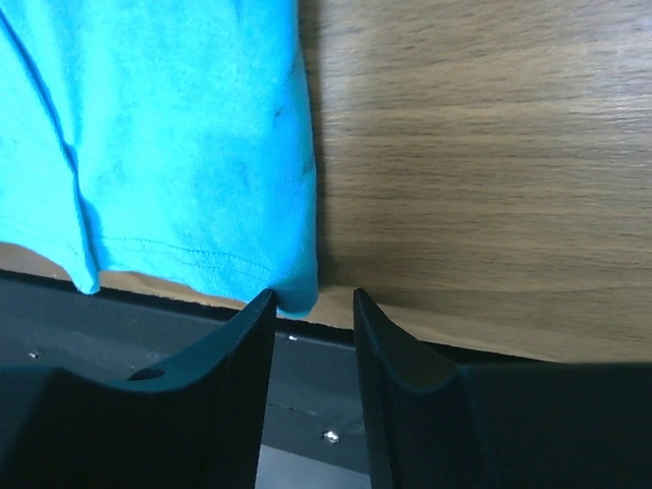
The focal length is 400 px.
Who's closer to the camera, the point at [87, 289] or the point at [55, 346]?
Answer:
The point at [87, 289]
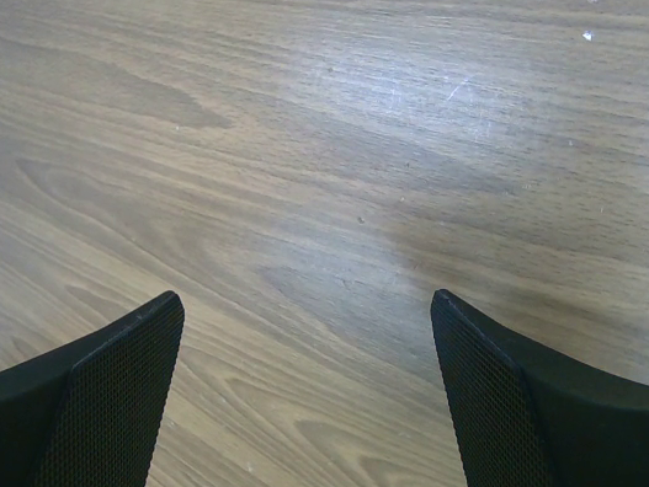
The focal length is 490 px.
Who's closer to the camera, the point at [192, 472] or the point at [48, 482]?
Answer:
The point at [48, 482]
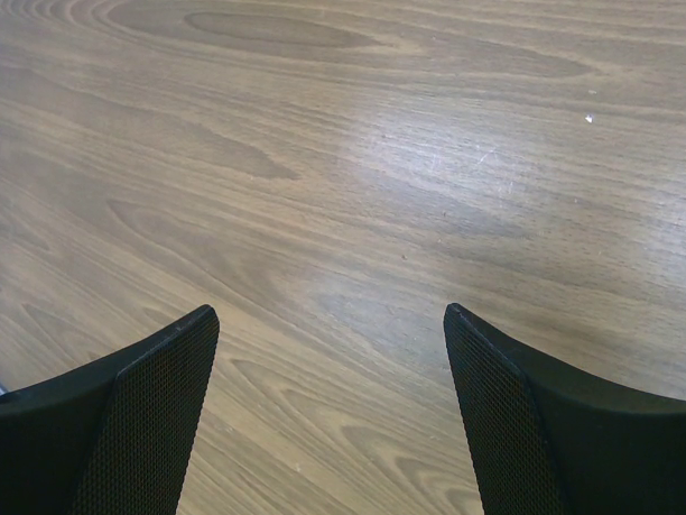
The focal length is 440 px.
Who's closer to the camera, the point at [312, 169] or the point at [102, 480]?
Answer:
The point at [102, 480]
